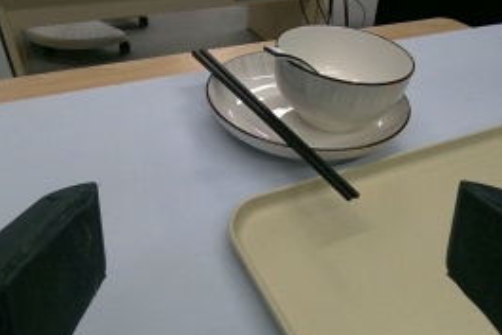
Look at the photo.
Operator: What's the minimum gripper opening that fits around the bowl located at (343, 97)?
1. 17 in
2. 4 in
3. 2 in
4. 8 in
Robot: 2
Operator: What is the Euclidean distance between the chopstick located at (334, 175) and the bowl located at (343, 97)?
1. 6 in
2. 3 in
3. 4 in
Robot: 2
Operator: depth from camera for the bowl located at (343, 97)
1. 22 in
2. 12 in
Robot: 2
